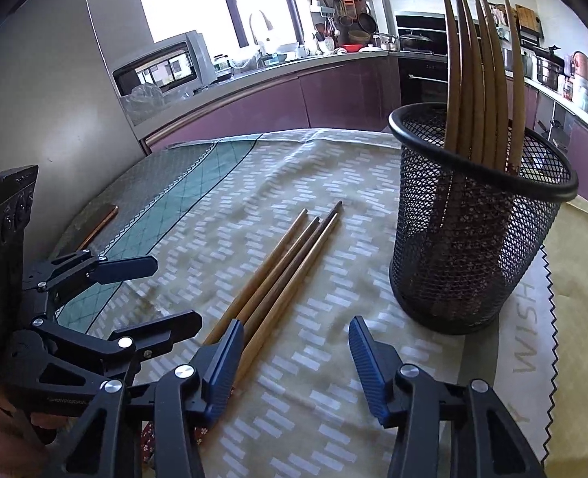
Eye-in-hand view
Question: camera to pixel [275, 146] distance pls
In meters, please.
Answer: 0.310 m or so.

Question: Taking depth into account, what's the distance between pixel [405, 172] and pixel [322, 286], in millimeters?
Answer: roughly 87 mm

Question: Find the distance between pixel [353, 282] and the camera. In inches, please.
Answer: 5.9 in from the camera.

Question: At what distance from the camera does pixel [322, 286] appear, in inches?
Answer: The depth is 6.1 in.

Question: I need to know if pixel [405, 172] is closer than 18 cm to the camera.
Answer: yep

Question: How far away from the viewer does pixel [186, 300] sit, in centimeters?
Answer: The camera is 16.8 cm from pixel [186, 300].

